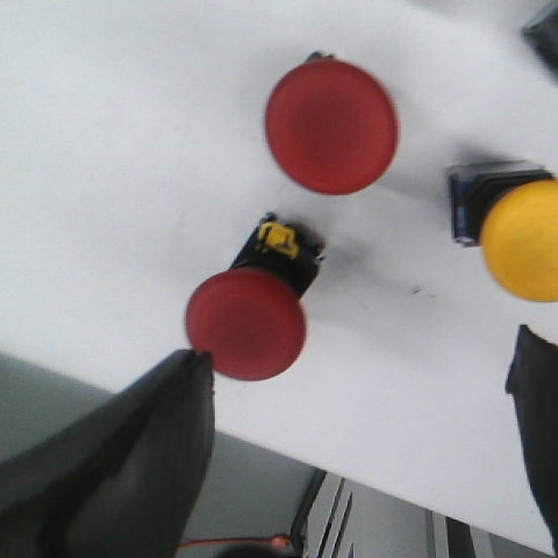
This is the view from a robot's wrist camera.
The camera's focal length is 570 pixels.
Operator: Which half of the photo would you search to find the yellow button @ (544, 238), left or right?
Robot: right
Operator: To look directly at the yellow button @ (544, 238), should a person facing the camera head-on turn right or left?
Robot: left
